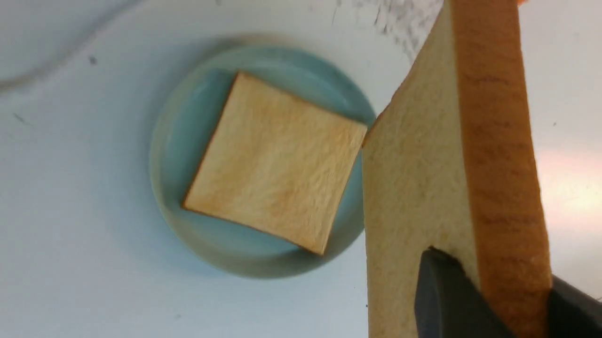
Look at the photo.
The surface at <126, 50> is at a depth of 0.297 m.
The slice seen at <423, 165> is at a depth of 0.128 m.
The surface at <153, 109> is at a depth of 0.301 m.
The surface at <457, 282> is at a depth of 0.097 m.
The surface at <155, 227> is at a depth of 0.300 m.
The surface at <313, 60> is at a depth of 0.336 m.
